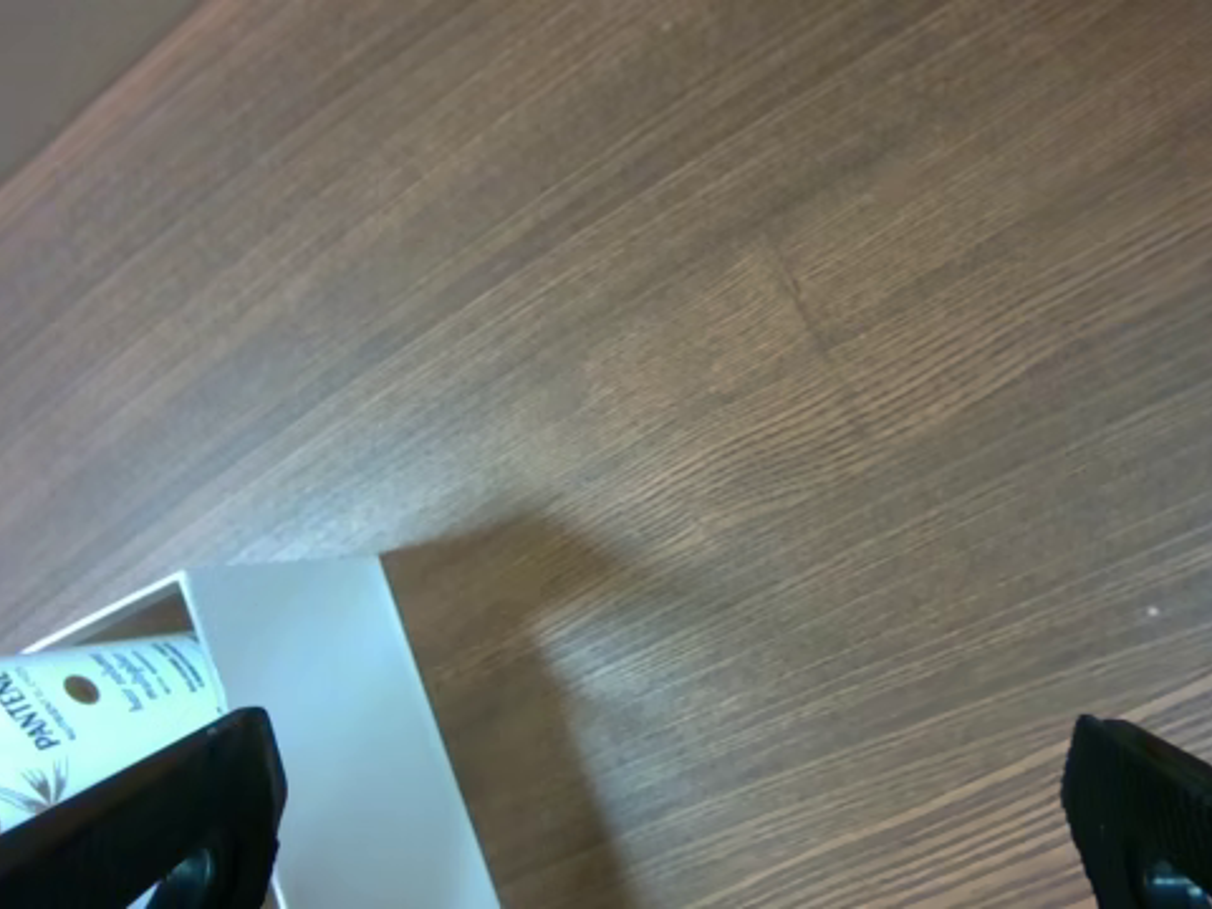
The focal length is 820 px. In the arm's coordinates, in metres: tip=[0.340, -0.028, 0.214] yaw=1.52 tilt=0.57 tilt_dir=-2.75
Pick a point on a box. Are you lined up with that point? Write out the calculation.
Box: pixel (294, 622)
Where the gripper would land: (856, 592)
Error right in the image ≈ -0.208 m
Error up in the image ≈ -0.013 m
Image right, in the arm's axes = (cos(yaw), sin(yaw)) = (cos(1.52), sin(1.52)) = (0.051, 0.999)
Image up, in the arm's axes = (-sin(yaw), cos(yaw)) = (-0.999, 0.051)
Move = error right · image right + error up · image up = -0.208 · (0.051, 0.999) + (-0.013) · (-0.999, 0.051) = (0.002, -0.208) m
New position = tip + move = (0.340, -0.028) + (0.002, -0.208) = (0.342, -0.236) m
Length of the move = √(0.002² + (-0.208)²) = 0.208 m
Lined up (within 0.02 m)? 0.208 ≥ 0.02, so no
